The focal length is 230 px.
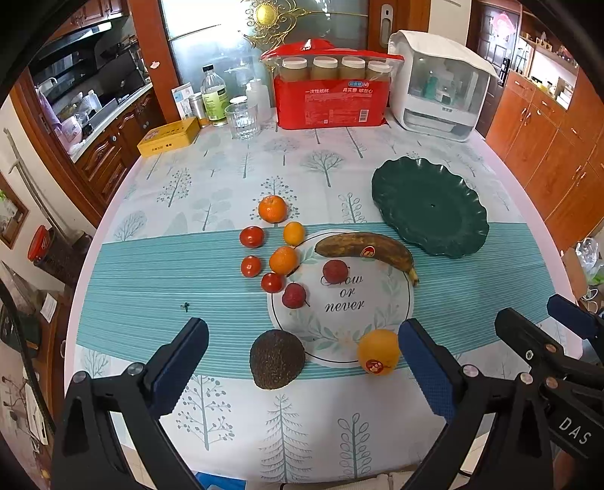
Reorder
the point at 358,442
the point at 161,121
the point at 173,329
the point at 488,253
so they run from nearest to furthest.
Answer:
the point at 358,442
the point at 173,329
the point at 488,253
the point at 161,121

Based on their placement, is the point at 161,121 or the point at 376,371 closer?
the point at 376,371

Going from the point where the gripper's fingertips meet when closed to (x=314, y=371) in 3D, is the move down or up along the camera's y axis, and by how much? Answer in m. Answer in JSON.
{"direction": "down", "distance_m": 0.106}

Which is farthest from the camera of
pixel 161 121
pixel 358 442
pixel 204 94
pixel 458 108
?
pixel 161 121

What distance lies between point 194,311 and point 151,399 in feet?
0.878

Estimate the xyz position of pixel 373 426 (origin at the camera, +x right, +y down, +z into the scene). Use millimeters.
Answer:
(88, 207, 214)

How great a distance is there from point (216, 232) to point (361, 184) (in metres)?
0.279

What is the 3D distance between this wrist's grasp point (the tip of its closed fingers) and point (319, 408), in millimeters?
181

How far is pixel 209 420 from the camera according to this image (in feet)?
0.732

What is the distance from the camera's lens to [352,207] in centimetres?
38.8

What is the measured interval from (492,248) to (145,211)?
0.711 meters

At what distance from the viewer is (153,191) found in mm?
450

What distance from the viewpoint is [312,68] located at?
0.390 meters

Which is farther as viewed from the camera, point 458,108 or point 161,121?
point 161,121

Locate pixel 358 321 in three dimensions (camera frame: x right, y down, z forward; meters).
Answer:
(0.075, 0.086, 0.287)

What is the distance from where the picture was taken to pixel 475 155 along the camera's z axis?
48.7 centimetres

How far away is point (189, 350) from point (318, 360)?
0.685 ft

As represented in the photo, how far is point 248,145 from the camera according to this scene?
20.09 inches

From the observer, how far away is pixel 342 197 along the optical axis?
0.401 meters

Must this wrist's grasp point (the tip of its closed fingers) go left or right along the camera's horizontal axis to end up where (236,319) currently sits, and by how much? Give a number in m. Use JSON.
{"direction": "left", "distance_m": 0.086}

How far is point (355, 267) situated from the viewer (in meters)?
0.328

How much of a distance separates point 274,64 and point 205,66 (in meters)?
0.230

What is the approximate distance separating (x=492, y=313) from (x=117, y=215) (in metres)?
0.785

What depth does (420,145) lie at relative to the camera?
496mm

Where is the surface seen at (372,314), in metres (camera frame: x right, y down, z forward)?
(0.095, 0.078, 0.291)

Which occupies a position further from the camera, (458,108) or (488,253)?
(458,108)

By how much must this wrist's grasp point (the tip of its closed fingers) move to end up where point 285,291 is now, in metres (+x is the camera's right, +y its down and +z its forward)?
(-0.019, 0.010, 0.158)
